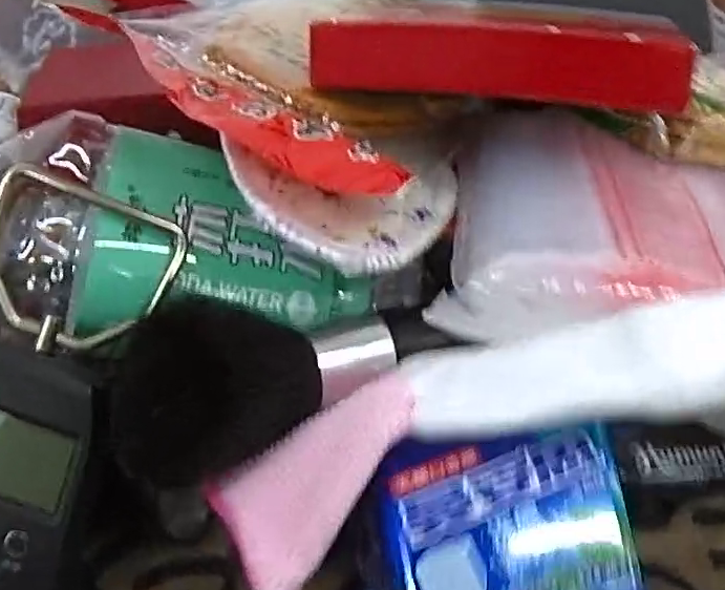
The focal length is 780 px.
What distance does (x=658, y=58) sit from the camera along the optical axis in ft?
0.581

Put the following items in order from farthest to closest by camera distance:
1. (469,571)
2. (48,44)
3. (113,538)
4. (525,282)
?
(48,44) → (113,538) → (525,282) → (469,571)

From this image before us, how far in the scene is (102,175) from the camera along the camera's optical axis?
0.190 metres

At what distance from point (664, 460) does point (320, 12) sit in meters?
0.183

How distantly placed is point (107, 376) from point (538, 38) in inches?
5.14

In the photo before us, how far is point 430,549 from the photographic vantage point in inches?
5.75

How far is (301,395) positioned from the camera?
165 mm

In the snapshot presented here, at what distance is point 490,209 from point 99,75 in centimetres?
13.6

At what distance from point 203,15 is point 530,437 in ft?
0.514

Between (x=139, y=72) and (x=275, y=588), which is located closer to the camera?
(x=275, y=588)

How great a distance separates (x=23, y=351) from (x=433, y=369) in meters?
0.097

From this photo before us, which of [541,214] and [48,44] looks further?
[48,44]

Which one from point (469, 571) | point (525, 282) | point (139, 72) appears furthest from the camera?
point (139, 72)

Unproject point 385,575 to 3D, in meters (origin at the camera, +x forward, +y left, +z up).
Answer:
(0.148, -0.004, -0.055)

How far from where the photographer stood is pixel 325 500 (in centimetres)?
15.0

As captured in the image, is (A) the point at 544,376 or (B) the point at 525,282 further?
(B) the point at 525,282

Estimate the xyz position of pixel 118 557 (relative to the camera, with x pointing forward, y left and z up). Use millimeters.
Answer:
(204, 70, -70)

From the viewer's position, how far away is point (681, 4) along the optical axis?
0.986ft

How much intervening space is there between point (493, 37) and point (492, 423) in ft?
0.318

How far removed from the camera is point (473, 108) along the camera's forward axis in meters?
0.246

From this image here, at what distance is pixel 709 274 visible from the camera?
0.594 feet

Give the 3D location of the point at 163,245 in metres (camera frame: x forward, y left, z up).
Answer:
(0.190, 0.049, 0.013)

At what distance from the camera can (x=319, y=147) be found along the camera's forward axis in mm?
178
